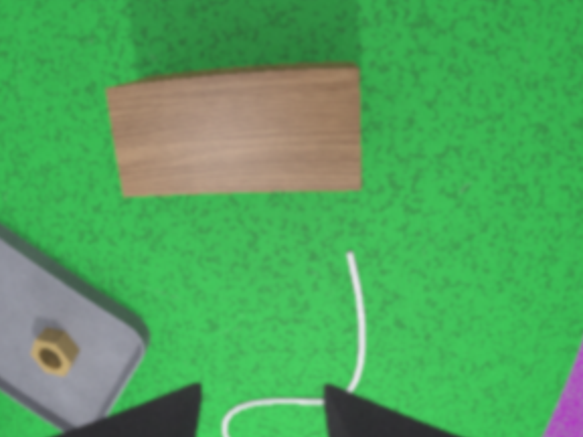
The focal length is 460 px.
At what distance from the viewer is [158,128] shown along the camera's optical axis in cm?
22.3

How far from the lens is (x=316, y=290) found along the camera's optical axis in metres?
0.325

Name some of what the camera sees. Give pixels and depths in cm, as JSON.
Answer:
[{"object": "tray", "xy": [33, 306], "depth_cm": 35.6}, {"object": "nut", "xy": [59, 344], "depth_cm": 34.8}, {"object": "block", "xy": [239, 130], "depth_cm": 22.0}]

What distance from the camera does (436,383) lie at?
349mm

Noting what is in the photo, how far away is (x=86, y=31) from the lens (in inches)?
10.47

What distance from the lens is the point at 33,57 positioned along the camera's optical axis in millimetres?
275

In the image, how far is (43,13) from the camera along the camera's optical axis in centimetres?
26.2

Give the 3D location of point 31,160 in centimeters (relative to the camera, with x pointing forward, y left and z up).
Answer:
(30.5, 19.5, 4.7)

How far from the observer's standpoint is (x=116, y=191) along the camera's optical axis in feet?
1.014

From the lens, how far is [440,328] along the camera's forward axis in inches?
12.90
